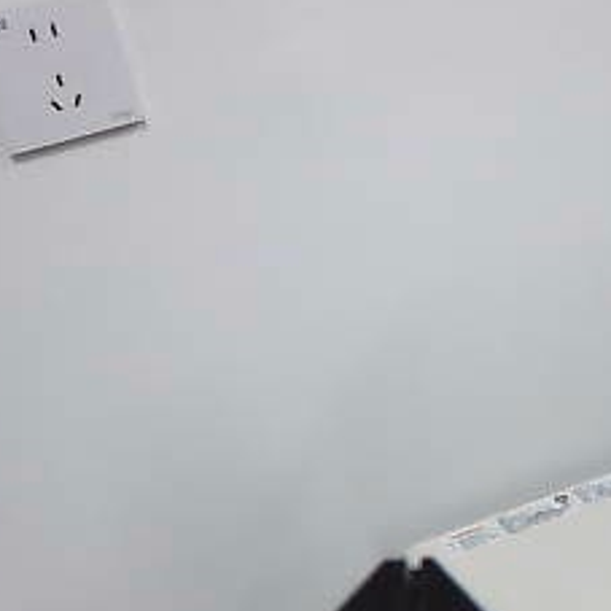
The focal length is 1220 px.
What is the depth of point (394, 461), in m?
0.922
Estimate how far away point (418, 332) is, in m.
0.893
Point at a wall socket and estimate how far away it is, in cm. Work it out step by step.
Position in the image: (49, 63)
Edges: (35, 2), (70, 137)
Apparent span = sqrt((70 - 35)^2 + (137 - 2)^2) = 139 px
True span: about 8.3 cm
Depth = focal length * true span / apparent span = 1220 * 8.3 / 139 = 72.8 cm
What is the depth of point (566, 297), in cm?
92.1
